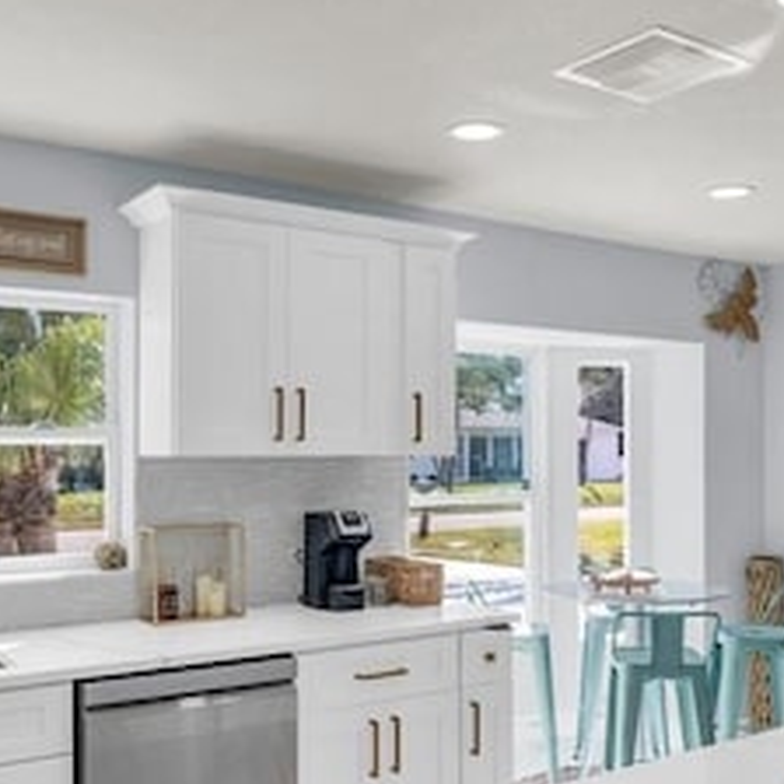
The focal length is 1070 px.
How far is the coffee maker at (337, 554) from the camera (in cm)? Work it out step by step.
Opposite edges: (337, 509), (337, 610)
Actual size ≈ 35.3 cm
Size in pixels = 610 - 509 = 101 px
Distance from the camera = focal length · actual size / size in pixels = 1070 · 35.3 / 101 = 374.0 cm
